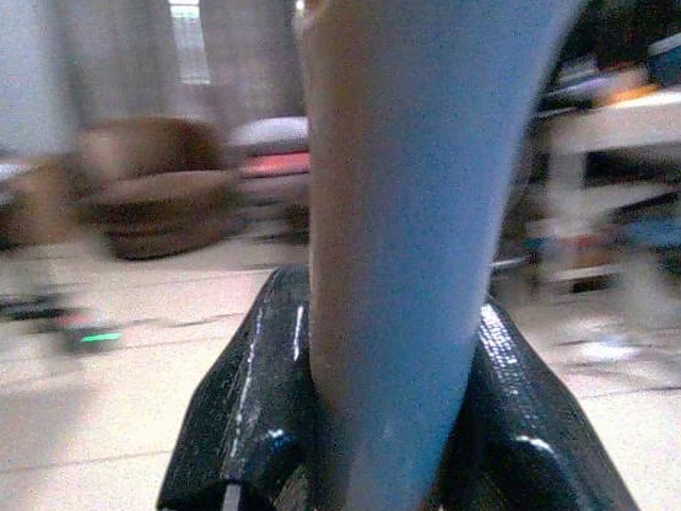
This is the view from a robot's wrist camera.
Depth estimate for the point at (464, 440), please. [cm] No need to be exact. 7 cm
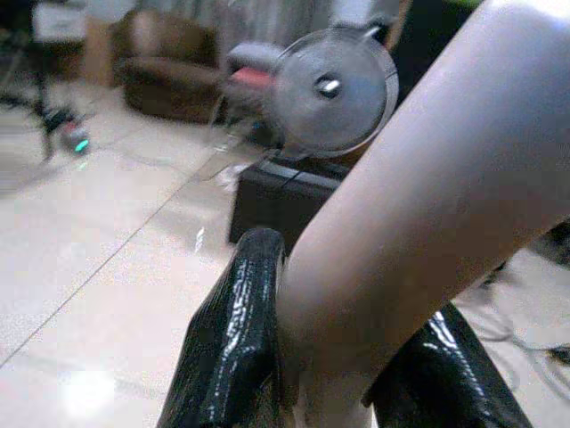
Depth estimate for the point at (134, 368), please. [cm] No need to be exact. 82 cm
